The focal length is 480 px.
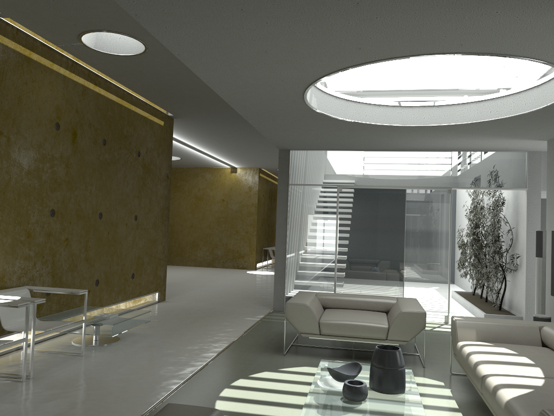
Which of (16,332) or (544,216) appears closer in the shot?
(16,332)

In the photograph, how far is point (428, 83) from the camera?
16.8ft

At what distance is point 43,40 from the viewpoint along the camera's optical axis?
207 inches

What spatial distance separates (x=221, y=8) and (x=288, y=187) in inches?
206

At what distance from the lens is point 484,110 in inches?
218

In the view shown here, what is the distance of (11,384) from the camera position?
13.0ft

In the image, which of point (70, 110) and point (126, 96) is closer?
point (70, 110)

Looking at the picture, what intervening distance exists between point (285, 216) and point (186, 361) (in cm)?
365

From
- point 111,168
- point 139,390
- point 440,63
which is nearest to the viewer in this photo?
point 139,390

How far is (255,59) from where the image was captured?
12.5 ft

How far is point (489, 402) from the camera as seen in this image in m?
3.11

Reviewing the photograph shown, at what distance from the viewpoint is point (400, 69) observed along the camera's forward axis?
15.5 ft

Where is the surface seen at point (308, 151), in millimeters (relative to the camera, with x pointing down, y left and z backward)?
(-937, -530, -8030)

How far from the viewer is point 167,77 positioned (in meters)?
6.31

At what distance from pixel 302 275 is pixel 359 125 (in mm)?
2954

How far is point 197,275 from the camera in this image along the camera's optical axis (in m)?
13.0

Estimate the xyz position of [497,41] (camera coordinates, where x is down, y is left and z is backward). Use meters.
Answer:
(-1.14, -1.51, -3.28)

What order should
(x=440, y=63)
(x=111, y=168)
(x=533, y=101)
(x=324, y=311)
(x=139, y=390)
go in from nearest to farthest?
(x=139, y=390) → (x=440, y=63) → (x=533, y=101) → (x=324, y=311) → (x=111, y=168)

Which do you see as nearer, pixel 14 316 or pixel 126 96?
pixel 14 316

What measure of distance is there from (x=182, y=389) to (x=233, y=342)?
1731 millimetres

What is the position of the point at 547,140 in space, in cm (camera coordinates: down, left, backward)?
(-92, -370, -655)

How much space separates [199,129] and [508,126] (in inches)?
230

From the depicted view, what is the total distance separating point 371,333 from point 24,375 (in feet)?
10.7
